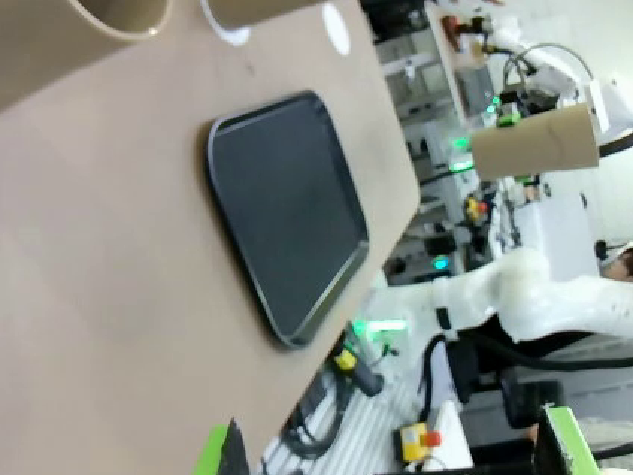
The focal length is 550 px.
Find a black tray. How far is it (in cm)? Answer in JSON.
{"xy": [284, 191], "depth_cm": 65.0}
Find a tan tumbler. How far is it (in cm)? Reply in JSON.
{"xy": [2, 57], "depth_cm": 21.2}
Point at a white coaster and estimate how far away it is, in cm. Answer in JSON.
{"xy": [238, 38], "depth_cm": 61.7}
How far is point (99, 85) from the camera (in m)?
0.402
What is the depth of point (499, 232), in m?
2.681
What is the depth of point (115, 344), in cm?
37.3
